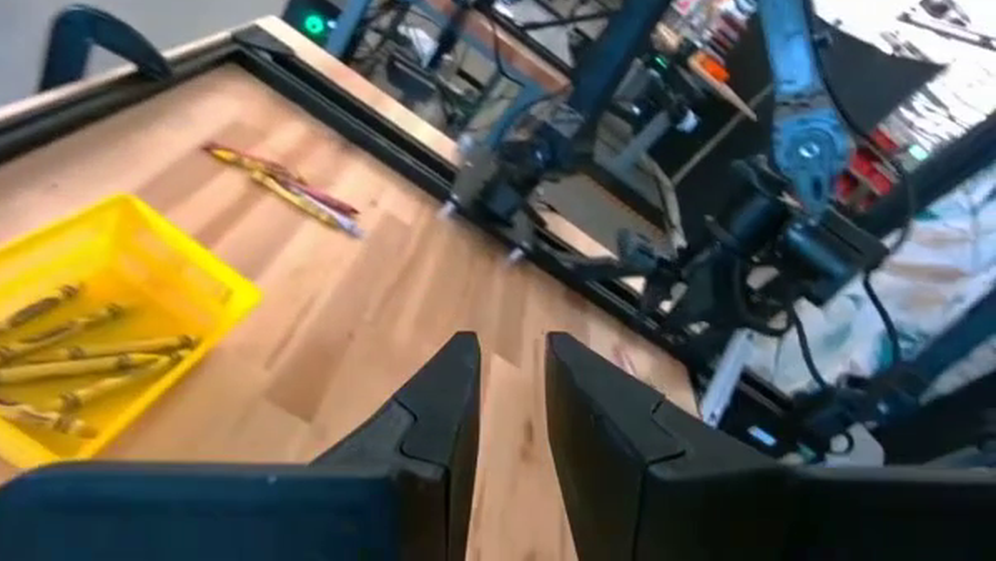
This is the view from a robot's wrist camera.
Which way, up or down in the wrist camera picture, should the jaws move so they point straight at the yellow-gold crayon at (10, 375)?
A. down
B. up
A. down
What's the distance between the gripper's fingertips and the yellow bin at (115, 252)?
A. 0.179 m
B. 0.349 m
B. 0.349 m
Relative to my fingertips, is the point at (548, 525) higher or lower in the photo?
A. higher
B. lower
B. lower
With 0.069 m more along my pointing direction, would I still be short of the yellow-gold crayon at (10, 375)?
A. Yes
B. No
A. Yes
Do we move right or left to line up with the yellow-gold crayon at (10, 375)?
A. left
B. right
A. left
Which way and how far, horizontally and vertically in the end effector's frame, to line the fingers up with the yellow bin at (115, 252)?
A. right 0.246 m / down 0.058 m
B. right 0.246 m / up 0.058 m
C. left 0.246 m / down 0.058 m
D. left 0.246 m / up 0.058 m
C. left 0.246 m / down 0.058 m
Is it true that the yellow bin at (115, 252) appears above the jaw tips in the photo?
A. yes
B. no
A. yes
